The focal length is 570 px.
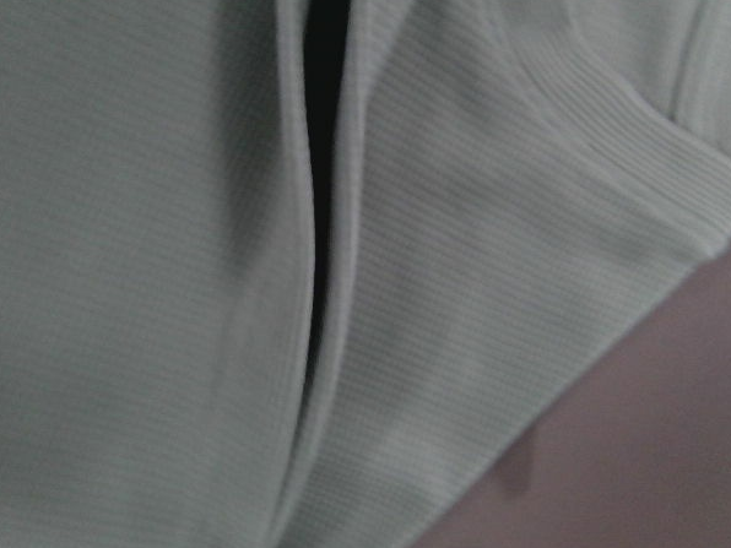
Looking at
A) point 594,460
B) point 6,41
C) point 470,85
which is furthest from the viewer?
point 594,460

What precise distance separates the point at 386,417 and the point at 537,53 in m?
0.10

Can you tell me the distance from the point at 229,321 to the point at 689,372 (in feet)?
0.45

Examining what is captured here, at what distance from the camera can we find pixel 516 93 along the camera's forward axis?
0.15 metres

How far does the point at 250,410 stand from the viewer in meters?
0.14

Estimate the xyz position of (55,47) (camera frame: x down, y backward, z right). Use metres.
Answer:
(-0.049, -0.123, -0.067)

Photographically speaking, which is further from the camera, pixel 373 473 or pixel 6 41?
pixel 373 473

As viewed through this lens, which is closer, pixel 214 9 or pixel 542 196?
pixel 214 9

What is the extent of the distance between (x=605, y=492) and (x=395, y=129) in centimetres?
12.7

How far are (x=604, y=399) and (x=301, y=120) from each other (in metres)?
0.12

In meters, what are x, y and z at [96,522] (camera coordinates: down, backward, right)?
(0.063, -0.143, -0.068)

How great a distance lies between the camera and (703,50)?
15.3 cm

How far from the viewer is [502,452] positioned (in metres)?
0.17

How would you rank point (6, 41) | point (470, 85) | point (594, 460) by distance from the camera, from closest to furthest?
1. point (6, 41)
2. point (470, 85)
3. point (594, 460)

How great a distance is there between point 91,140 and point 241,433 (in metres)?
0.08

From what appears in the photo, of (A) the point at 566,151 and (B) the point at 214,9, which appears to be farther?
(A) the point at 566,151

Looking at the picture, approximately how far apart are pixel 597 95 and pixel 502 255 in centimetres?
4.9

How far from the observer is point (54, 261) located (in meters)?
0.13

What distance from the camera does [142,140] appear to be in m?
0.13

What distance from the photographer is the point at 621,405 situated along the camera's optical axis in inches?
6.68

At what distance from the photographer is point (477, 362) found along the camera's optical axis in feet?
0.52

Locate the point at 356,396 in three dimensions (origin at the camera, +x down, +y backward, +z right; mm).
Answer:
(33, -152, -2)

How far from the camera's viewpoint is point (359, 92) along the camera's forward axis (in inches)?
5.40
